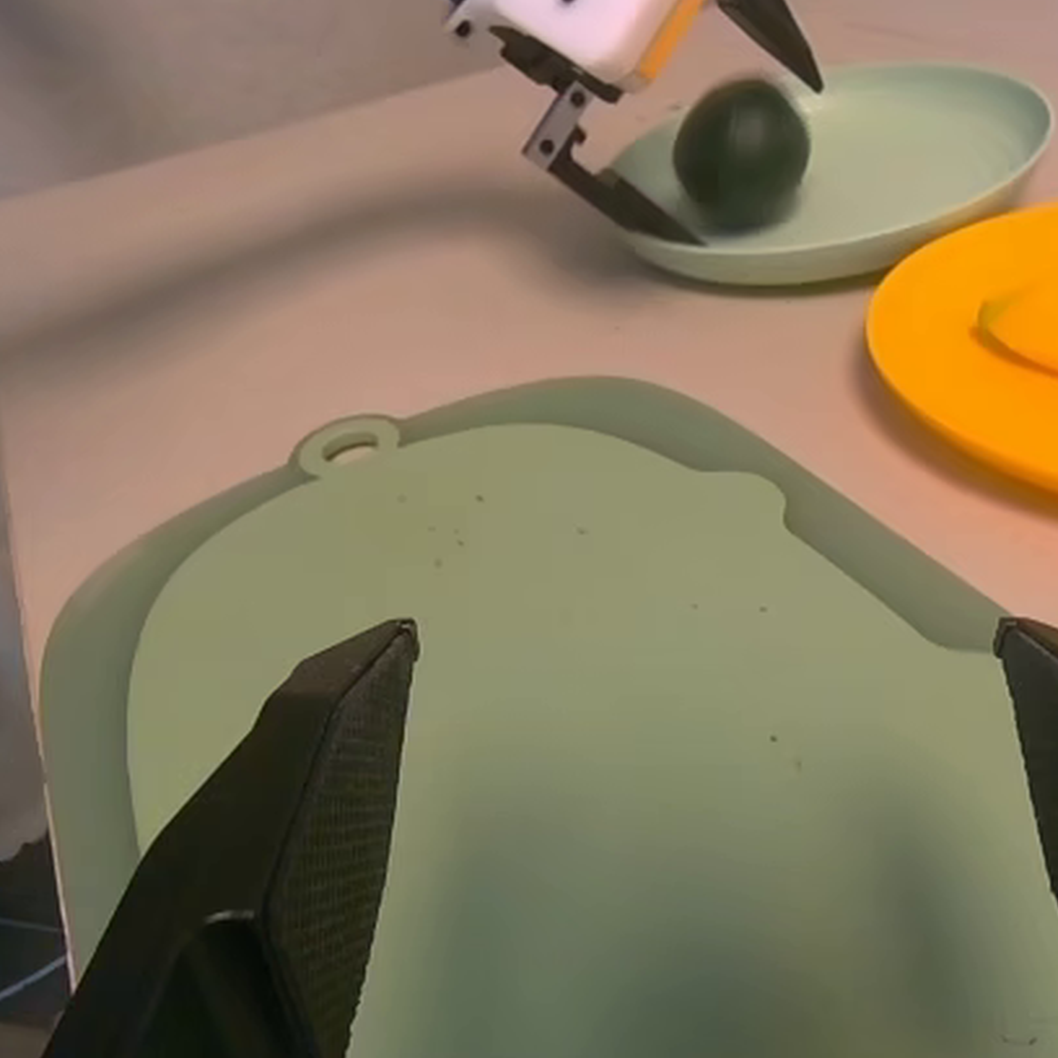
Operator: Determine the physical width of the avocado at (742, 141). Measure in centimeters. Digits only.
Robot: 6
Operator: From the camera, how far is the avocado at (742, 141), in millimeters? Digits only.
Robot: 416
